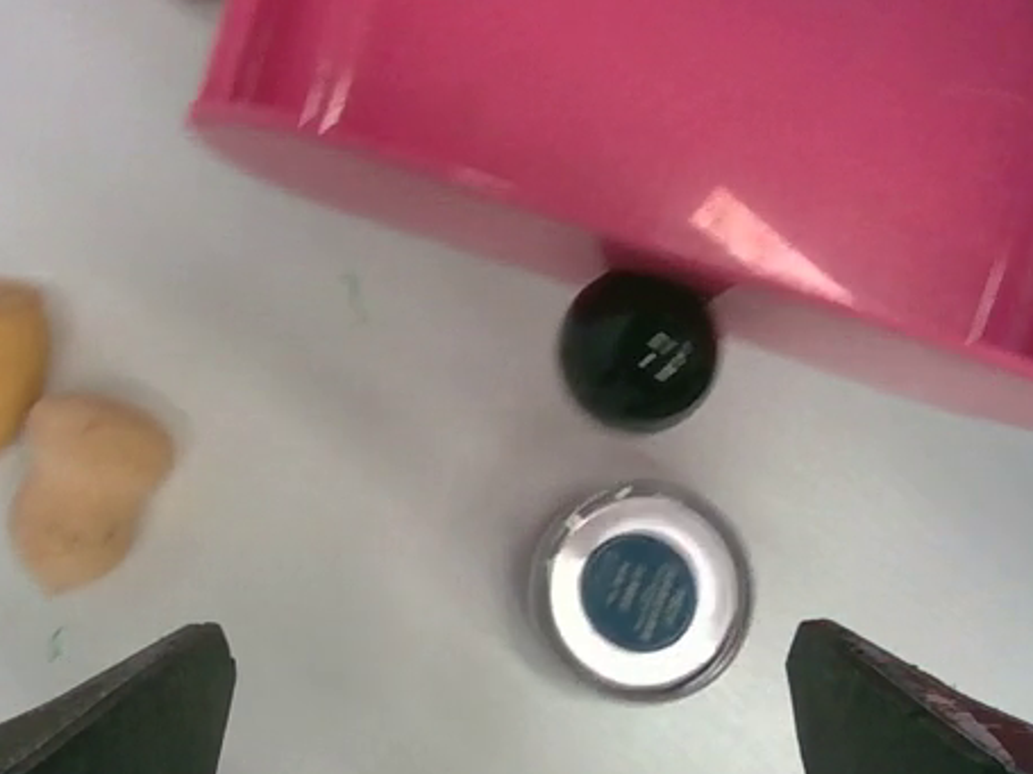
In a depth visualization where nearer surfaces are drawn brighter, which would appear darker, the black knob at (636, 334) or the round silver compact?
[a] the round silver compact
[b] the black knob
Answer: a
In a nearest-first ordering of the round silver compact and the black knob by distance from the camera, would placing the black knob second be correct or wrong?
[a] wrong
[b] correct
Answer: a
